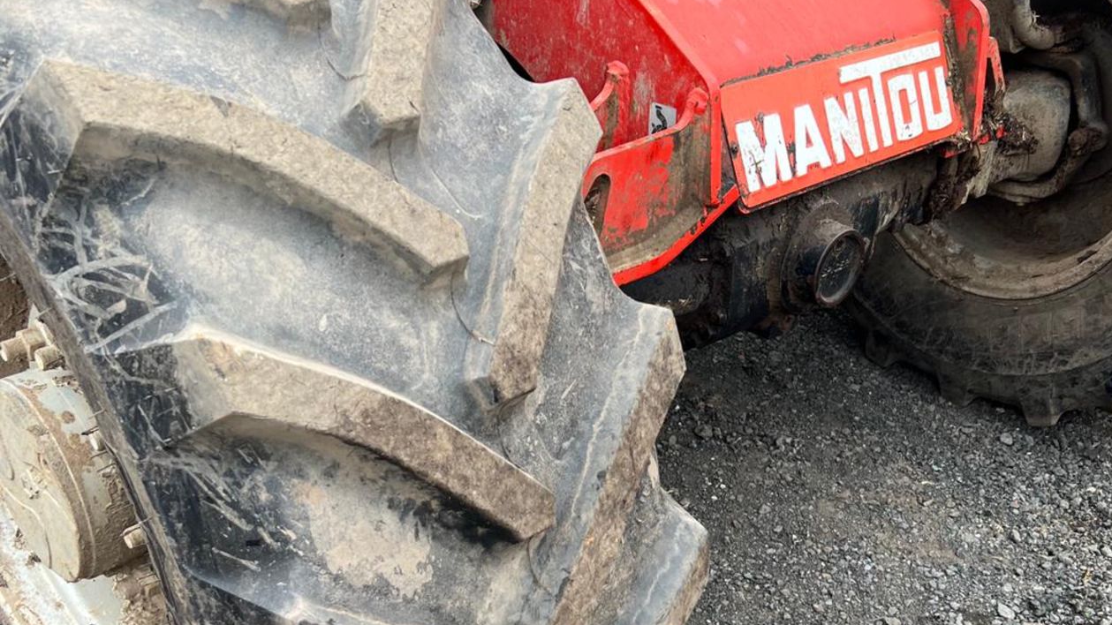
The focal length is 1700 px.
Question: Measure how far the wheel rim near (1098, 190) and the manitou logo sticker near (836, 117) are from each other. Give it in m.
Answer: That's roughly 0.974 meters.

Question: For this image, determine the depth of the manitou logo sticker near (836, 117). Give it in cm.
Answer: Estimated at 250.2 centimeters.

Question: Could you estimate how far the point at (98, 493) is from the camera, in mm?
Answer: I'd say 2003 millimeters.

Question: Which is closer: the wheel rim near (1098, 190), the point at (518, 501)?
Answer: The point at (518, 501), it seems.

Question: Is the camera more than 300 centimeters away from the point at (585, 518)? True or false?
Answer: False.

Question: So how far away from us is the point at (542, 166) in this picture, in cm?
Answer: It's roughly 182.8 centimeters from the lens.

